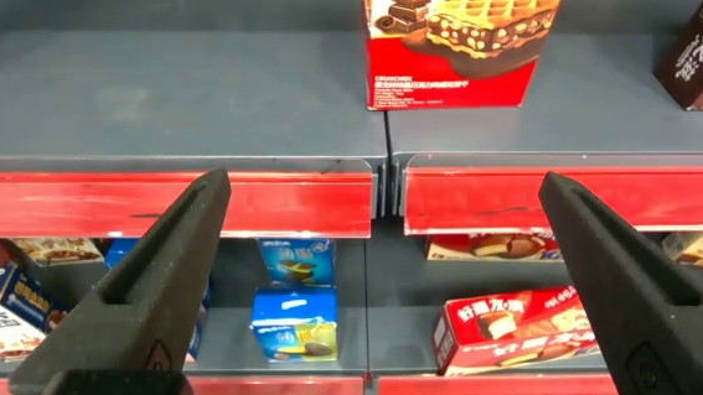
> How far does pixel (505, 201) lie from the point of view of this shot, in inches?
8.9in, roughly.
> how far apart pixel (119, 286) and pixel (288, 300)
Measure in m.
Close to 0.413m.
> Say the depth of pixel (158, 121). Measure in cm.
Depth: 24.9cm.
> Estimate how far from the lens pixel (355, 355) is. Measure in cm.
I'd estimate 56.9cm.
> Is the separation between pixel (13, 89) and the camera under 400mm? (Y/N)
Y
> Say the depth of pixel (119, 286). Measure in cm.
Approximately 7.9cm.
